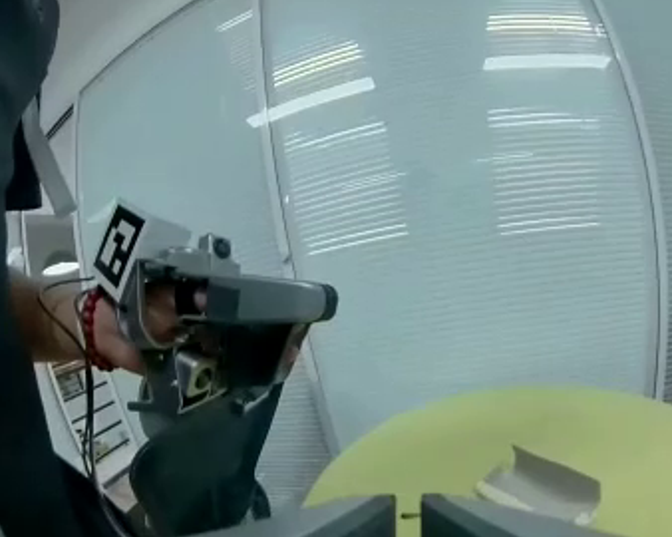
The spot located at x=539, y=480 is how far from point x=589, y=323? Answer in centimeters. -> 59.0
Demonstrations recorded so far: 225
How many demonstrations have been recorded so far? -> So far, 225 demonstrations have been recorded.
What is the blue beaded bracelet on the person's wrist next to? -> The beaded bracelet is red, not blue, and it is next to the hand-held device the person is gripping.
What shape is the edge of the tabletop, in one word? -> Round
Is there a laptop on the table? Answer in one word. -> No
